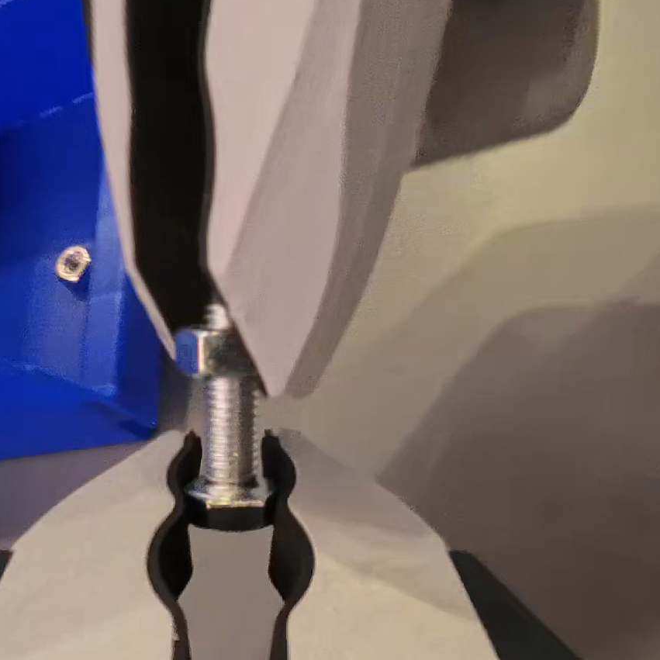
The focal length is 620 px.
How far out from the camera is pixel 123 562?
0.081 metres

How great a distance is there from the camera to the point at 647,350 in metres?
0.197

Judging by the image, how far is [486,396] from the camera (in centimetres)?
20.3

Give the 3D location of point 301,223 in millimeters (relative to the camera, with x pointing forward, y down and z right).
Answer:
(80, -11, -4)

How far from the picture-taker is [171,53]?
0.113m

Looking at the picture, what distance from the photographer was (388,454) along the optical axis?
20.1cm

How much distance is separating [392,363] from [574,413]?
0.057 metres

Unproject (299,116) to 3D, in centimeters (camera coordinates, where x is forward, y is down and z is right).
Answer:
(7.6, -2.1, -0.4)

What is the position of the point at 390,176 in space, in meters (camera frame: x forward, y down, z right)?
(0.083, -0.016, 0.006)

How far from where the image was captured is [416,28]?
0.253 feet

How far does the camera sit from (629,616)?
0.162 metres

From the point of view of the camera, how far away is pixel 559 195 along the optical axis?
0.230 metres

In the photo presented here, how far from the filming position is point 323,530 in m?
0.093
